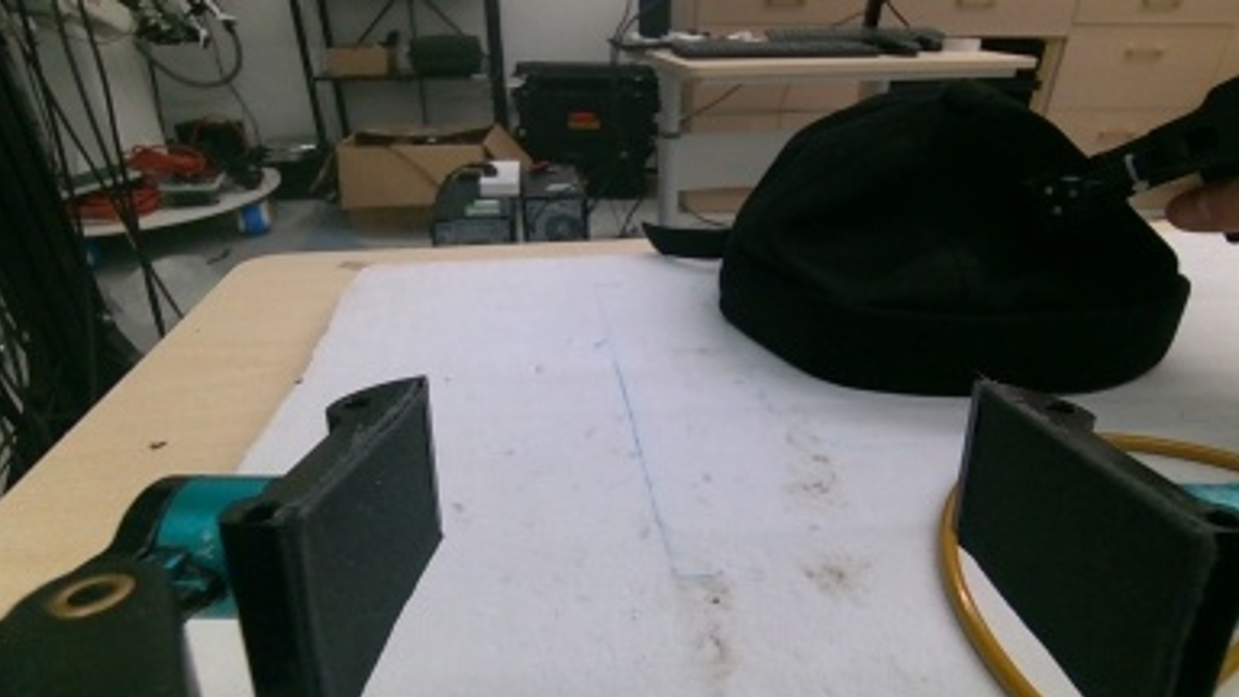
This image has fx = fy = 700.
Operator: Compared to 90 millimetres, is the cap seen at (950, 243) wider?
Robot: yes
